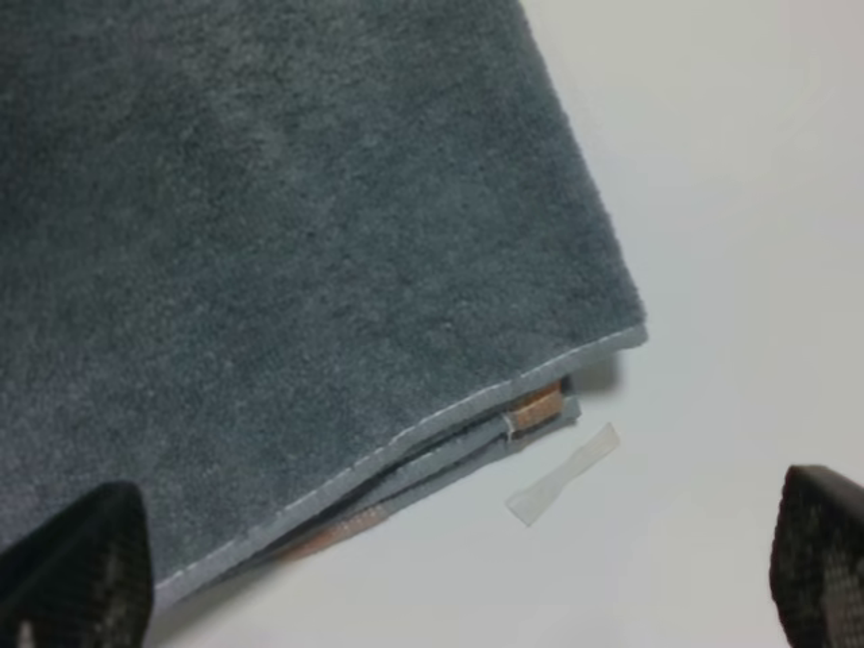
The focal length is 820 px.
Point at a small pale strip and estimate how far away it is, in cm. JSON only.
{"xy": [563, 473], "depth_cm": 24.9}
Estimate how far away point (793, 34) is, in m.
0.278
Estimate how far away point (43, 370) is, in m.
0.199
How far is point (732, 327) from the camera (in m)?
0.269
